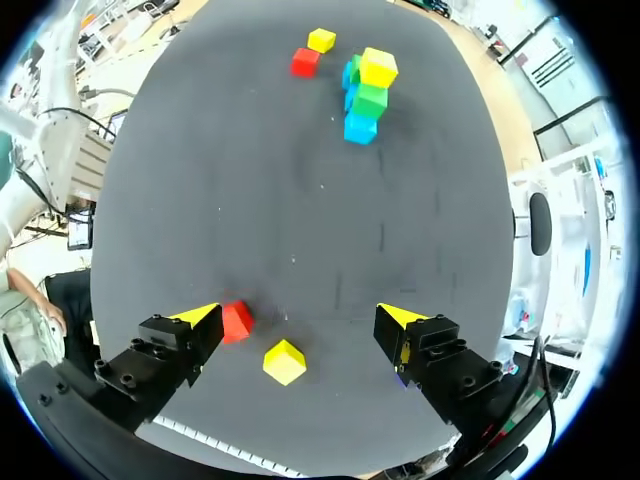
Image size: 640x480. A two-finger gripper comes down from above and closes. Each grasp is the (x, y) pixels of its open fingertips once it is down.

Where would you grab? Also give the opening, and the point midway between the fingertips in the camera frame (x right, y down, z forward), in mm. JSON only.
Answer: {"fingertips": [[259, 337], [308, 374]], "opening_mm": 67, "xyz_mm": [-23, 127, 189]}

